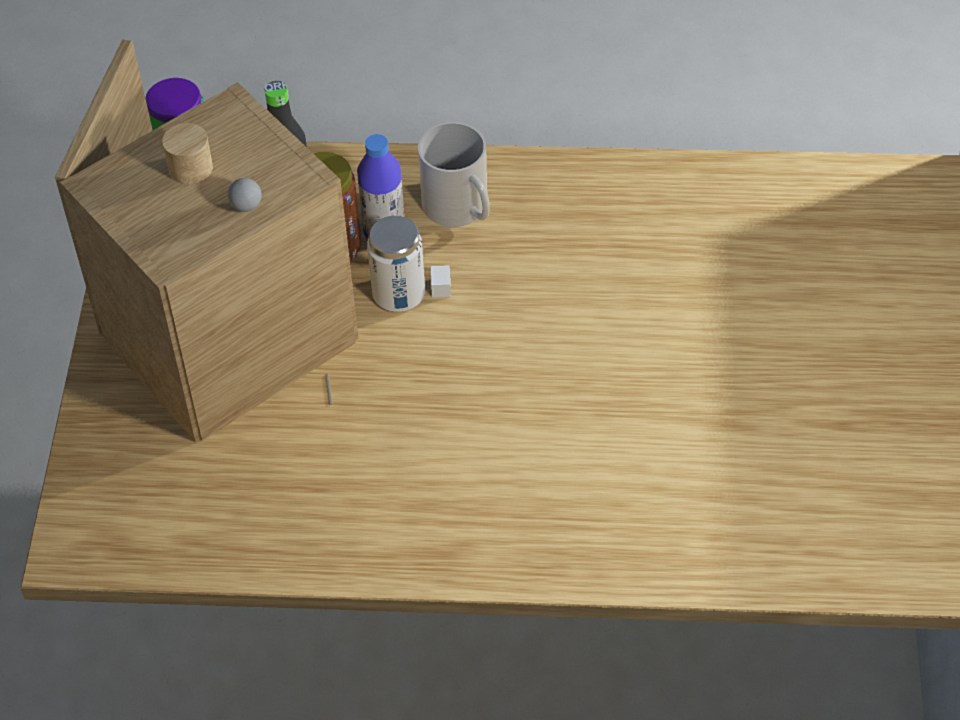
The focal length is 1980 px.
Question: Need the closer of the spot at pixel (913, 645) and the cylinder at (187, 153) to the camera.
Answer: the cylinder at (187, 153)

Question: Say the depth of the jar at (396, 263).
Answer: 255 centimeters

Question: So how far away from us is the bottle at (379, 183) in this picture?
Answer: 261 centimeters

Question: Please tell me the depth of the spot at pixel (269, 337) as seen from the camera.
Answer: 246 centimeters

